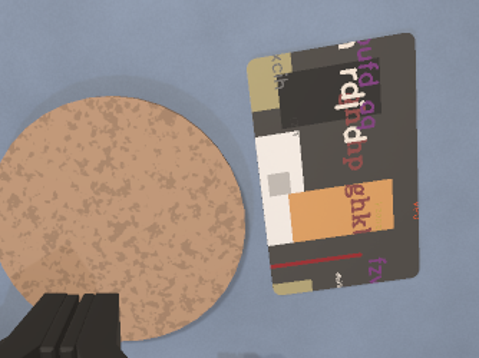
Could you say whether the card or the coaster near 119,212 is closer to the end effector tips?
the coaster

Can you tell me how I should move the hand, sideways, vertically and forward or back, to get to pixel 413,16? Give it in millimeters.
93 mm to the right, then 68 mm up, then 78 mm forward

